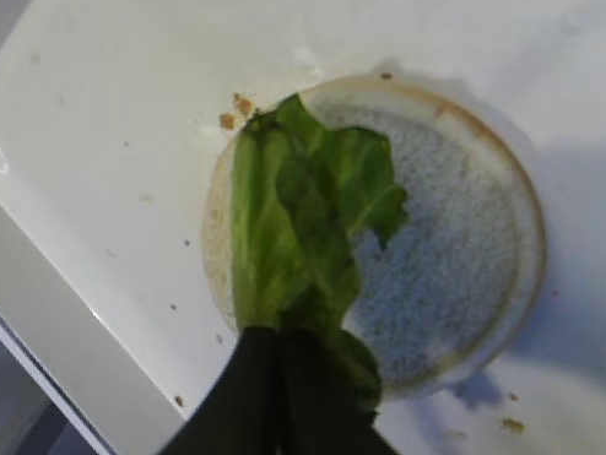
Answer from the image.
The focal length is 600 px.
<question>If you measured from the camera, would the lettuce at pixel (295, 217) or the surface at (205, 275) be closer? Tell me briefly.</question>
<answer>The lettuce at pixel (295, 217) sits closer.</answer>
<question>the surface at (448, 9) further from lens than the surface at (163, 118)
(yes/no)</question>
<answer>No</answer>
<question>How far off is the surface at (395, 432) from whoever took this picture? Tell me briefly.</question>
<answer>Maybe 187 millimetres.</answer>
